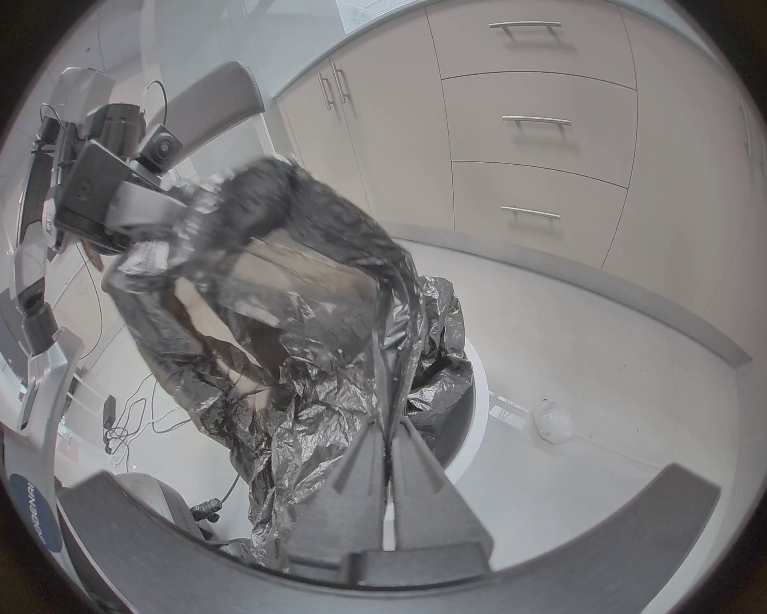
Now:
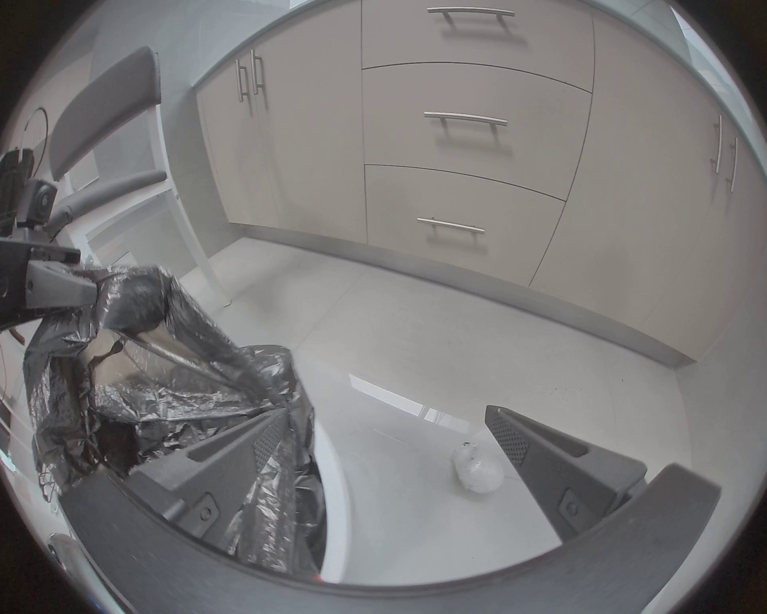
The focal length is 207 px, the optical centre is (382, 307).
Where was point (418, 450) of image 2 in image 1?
[502, 403]
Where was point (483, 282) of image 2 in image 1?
[560, 265]
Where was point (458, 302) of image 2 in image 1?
[537, 284]
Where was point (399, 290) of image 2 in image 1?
[483, 272]
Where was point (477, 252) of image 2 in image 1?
[555, 236]
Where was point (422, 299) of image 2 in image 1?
[505, 280]
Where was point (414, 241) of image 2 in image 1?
[497, 227]
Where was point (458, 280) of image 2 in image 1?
[536, 264]
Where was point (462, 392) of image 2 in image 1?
[541, 359]
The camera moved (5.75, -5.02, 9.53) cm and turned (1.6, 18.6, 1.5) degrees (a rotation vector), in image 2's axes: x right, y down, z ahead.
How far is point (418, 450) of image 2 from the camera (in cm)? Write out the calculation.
Same point in image 1: (502, 403)
Lens distortion: too large to triangulate
Depth ≈ 31.3 cm
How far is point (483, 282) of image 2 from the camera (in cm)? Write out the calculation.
Same point in image 1: (560, 265)
Lens distortion: too large to triangulate
Depth ≈ 56.0 cm
